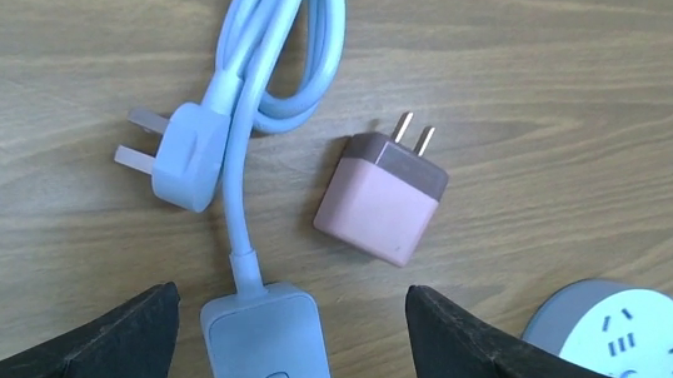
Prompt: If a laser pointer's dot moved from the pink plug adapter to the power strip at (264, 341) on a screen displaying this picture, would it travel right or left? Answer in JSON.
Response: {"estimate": "left"}

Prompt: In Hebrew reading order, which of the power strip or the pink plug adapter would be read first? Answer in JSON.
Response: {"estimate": "the pink plug adapter"}

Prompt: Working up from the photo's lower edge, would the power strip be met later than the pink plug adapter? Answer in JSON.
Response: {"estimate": "no"}

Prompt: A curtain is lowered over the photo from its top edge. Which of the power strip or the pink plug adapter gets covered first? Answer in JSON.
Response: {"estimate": "the pink plug adapter"}

